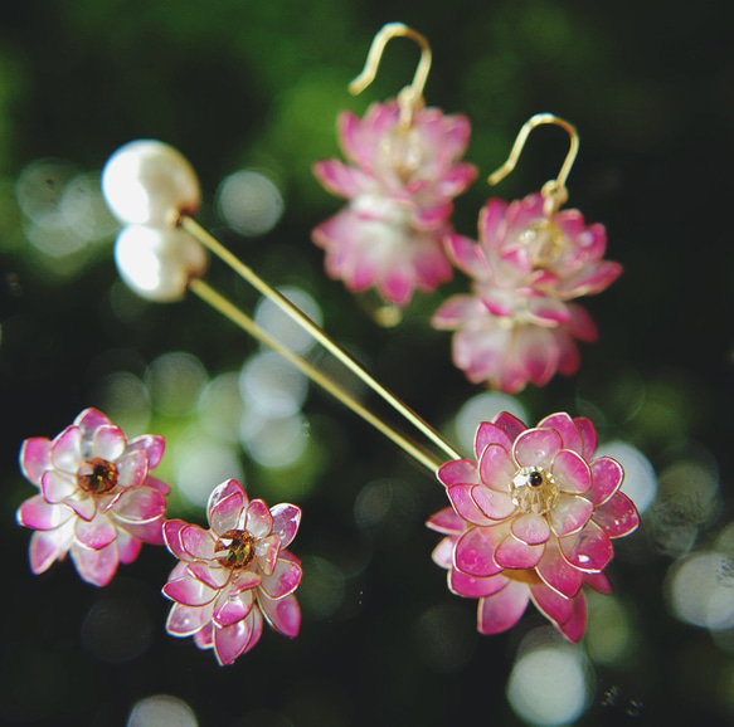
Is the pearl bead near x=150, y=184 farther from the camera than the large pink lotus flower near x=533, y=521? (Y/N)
Y
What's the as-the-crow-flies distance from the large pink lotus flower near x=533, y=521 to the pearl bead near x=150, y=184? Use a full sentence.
distance from the large pink lotus flower near x=533, y=521 to the pearl bead near x=150, y=184 is roughly 7.3 centimetres
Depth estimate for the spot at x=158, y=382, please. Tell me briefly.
The spot at x=158, y=382 sits 18.1 centimetres from the camera.
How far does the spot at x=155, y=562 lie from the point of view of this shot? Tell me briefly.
The spot at x=155, y=562 is at a depth of 16.7 centimetres.
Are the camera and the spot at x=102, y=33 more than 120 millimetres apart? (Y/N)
Y
